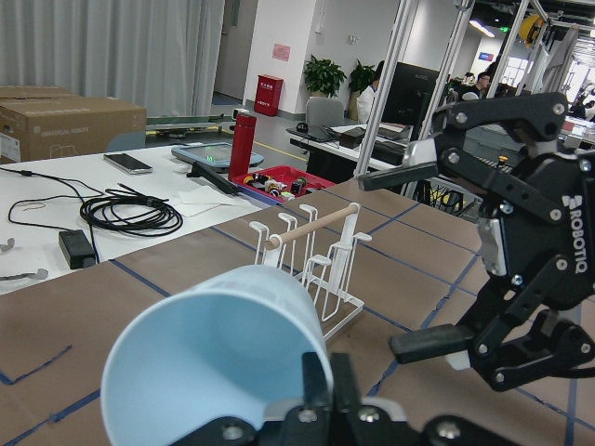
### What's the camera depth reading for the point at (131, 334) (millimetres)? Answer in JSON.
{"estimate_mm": 162}

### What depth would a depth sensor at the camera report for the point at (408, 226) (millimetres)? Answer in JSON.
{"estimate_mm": 1179}

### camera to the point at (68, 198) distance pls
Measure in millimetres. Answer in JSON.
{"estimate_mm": 1076}

